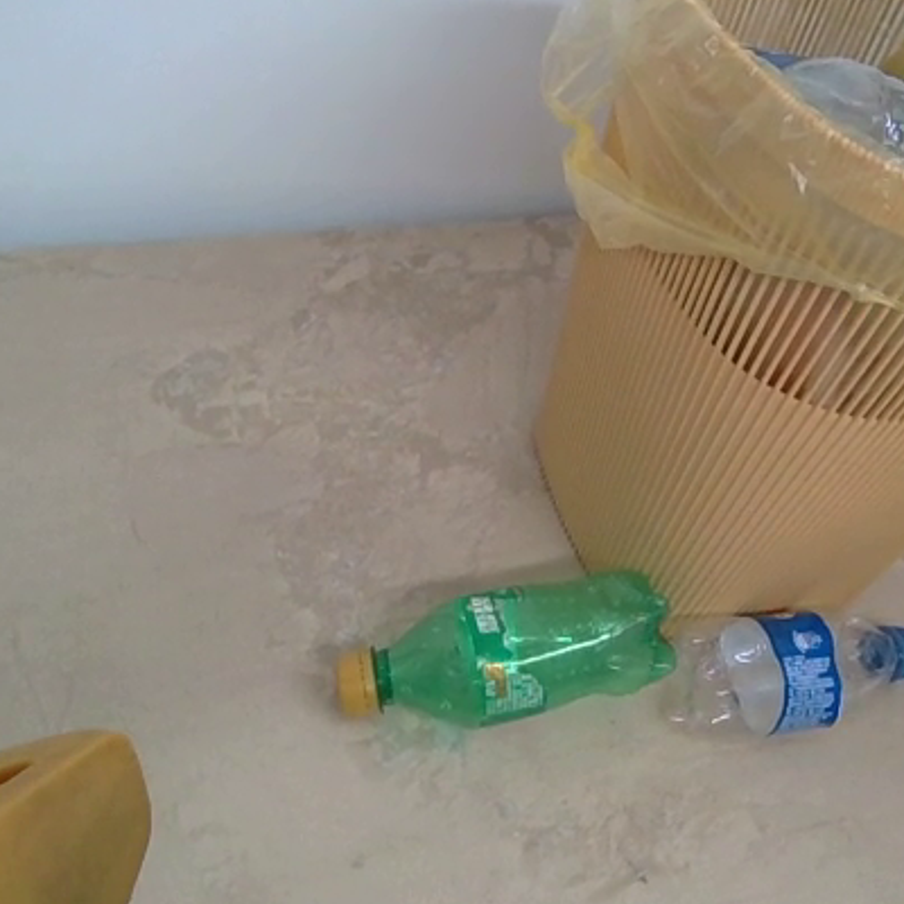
**Locate the loose green bottle near (x=511, y=656) first; is the bin near (x=758, y=448) on its left or right side in the image?**
right

**The bin near (x=758, y=448) is the goal: which vertical direction on screen gets the loose green bottle near (x=511, y=656) there?**
up

**Moving forward 10 centimeters, would the gripper's fingertips stop short of the bin near (x=758, y=448)?**
yes

